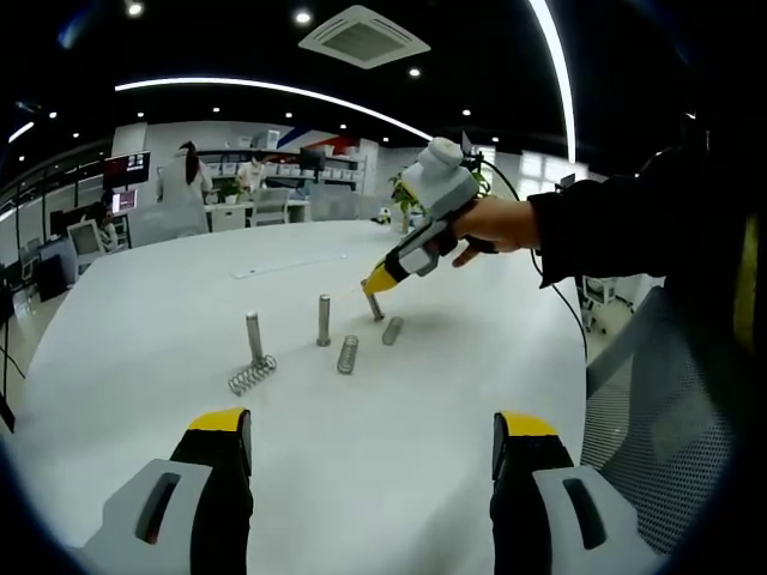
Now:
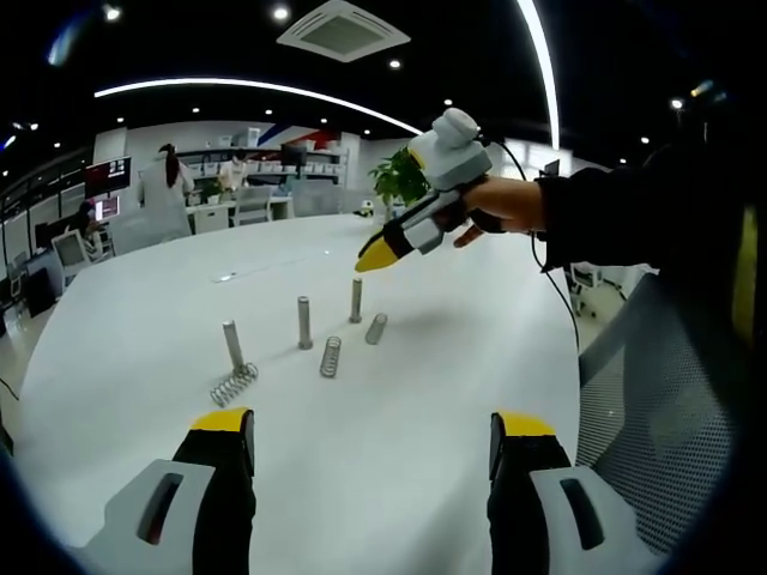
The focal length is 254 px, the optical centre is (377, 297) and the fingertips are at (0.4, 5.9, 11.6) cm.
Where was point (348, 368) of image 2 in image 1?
[364, 366]
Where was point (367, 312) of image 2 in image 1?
[385, 313]
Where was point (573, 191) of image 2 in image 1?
[567, 207]
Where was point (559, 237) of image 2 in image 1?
[554, 254]
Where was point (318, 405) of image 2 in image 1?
[331, 401]
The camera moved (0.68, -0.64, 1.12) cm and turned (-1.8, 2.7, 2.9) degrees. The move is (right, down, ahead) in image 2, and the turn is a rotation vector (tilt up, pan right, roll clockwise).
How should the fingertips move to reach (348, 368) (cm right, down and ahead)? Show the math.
In image 1: (364, 366)
Lens distortion: small
Corrected for the turn = (364, 366) rotated by (1.8, -2.7, -2.9) degrees = (355, 359)
Disparity in y = 359 - 368 = -9 px, too small to triangulate
Estimated depth ≈ 24.4 cm
Right of the camera ≈ -2.8 cm
Down from the camera ≈ 7.0 cm
Offset = (right, down, depth) - fingertips = (-2.8, 7.0, 24.4) - (0.4, 5.9, 11.6) = (-3.2, 1.1, 12.8) cm
Between the fingers? no
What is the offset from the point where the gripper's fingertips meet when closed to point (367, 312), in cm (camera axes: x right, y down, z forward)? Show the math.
In image 1: (385, 313)
Lens distortion: small
Corrected for the turn = (385, 313) rotated by (1.8, -2.7, -2.9) degrees = (374, 305)
Disparity in x = 374 - 367 = 7 px, too small to triangulate
Estimated depth ≈ 35.4 cm
Right of the camera = (x - centre x) * depth / focal length = (367 - 377) * 35.4 / 254 = -1.4 cm
Down from the camera = (y - centre y) * depth / focal length = (312 - 297) * 35.4 / 254 = 2.1 cm
Offset = (right, down, depth) - fingertips = (-1.4, 2.1, 35.4) - (0.4, 5.9, 11.6) = (-1.8, -3.8, 23.8) cm
Between the fingers? no
